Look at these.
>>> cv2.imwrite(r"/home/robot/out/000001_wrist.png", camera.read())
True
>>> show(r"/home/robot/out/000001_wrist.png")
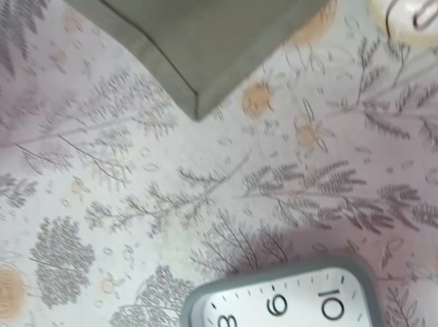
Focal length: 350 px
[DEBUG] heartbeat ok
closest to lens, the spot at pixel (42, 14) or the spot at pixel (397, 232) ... The spot at pixel (397, 232)
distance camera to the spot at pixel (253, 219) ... 8.4 inches
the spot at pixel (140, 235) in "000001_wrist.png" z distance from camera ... 9.6 inches
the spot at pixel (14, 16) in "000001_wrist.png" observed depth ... 12.8 inches
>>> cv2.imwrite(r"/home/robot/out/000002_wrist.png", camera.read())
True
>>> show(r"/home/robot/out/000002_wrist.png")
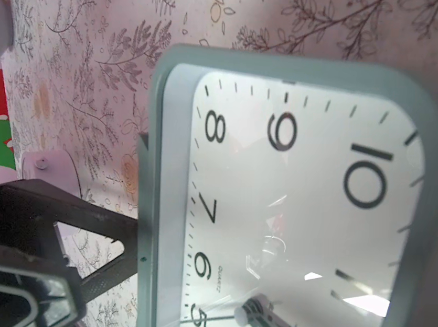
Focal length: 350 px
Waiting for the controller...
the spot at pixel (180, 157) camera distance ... 5.1 inches
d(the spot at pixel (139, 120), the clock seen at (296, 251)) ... 6.3 inches
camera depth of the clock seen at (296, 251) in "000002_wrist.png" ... 4.2 inches
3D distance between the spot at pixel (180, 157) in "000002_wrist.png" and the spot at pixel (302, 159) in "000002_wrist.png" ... 1.8 inches
